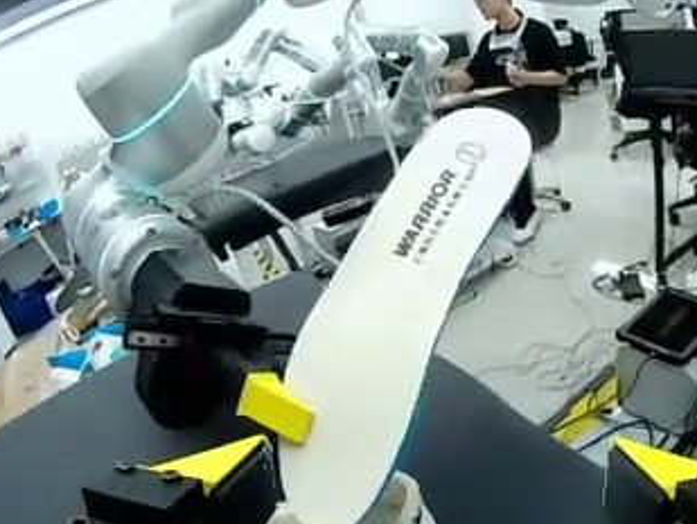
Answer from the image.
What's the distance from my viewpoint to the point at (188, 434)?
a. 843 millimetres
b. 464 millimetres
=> b.
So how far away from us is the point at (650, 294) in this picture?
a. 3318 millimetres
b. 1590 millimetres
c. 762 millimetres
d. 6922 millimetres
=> b.
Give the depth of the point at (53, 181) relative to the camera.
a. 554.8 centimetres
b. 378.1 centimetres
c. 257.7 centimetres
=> b.
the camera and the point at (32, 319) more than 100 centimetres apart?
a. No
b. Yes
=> b.
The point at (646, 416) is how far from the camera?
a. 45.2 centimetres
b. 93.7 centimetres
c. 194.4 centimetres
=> b.
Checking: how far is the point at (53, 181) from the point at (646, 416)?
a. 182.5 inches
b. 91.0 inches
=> a.
